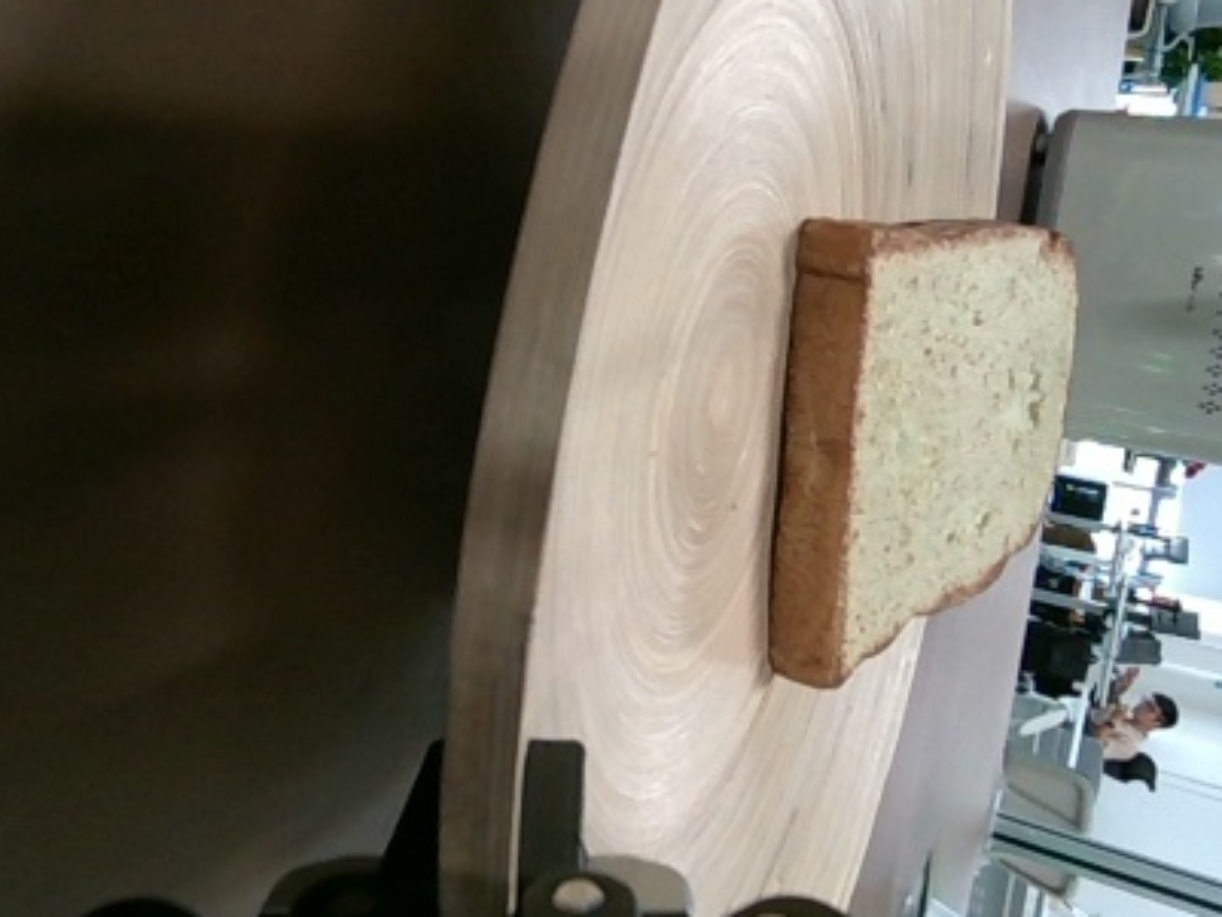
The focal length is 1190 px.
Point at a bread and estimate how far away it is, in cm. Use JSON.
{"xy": [927, 327], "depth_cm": 29.4}
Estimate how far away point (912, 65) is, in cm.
29.7
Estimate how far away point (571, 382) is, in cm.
11.5
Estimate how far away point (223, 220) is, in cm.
16.0
